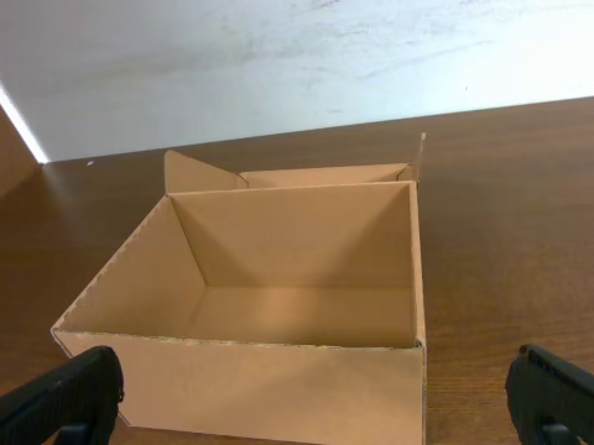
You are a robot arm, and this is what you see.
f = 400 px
What's the distance from my viewpoint to point [245, 382]? Answer: Approximately 21.2 centimeters.
Where along the depth axis is the pale wall at [357, 62], counting from the camera? Answer: Approximately 56.5 centimeters.
which one is more distant point [82, 25] or point [11, 111] Answer: Point [11, 111].
Does this frame include the container? Yes or no? Answer: Yes.
